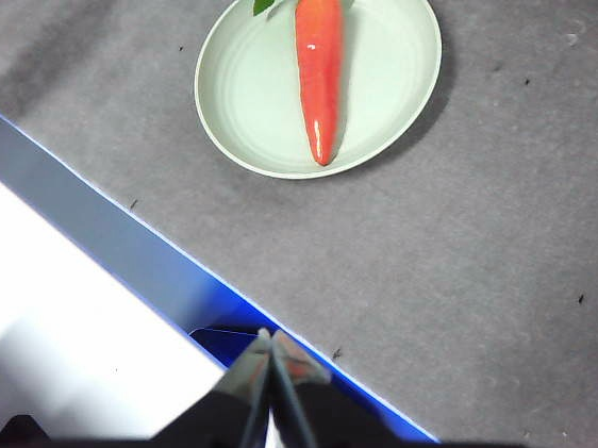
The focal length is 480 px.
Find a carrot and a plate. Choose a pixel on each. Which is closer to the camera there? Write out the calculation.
Carrot: at (317, 16), depth ≈ 37.6 cm
Plate: at (248, 105), depth ≈ 41.6 cm
Compare the depths: 37.6 < 41.6
Closer: carrot
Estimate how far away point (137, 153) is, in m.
0.432
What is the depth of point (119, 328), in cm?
40.3
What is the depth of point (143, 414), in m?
0.373
